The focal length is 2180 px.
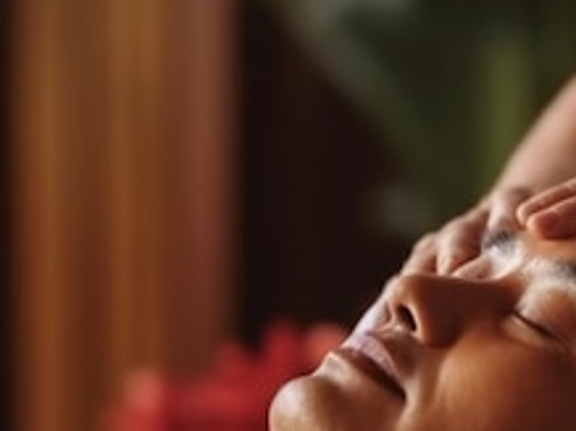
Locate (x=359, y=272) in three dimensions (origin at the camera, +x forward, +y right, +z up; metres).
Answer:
(3.36, 0.11, -0.09)

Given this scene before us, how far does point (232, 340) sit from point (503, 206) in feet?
6.34

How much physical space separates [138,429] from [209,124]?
895 mm

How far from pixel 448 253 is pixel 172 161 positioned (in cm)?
190

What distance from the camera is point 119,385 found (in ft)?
11.1

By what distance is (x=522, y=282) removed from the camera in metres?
1.35

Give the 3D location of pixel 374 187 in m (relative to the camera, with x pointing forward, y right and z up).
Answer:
(3.37, 0.13, 0.04)

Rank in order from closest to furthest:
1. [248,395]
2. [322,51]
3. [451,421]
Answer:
[451,421]
[248,395]
[322,51]

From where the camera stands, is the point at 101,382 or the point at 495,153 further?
the point at 101,382

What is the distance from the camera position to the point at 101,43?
11.0 ft

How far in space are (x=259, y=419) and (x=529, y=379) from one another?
117 cm

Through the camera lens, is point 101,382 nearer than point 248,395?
No

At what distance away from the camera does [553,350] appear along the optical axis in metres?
1.31

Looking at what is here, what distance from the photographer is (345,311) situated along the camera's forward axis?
3392 mm

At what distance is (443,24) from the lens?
8.64ft

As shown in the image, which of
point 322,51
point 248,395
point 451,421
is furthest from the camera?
point 322,51

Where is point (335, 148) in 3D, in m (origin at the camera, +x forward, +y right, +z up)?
(3.36, 0.07, 0.10)

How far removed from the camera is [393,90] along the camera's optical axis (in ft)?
8.89

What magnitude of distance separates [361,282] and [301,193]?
0.17 meters

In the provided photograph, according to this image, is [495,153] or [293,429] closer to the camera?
[293,429]

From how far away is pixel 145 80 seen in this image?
334 centimetres

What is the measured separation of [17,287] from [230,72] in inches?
18.1

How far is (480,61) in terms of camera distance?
2.77 m
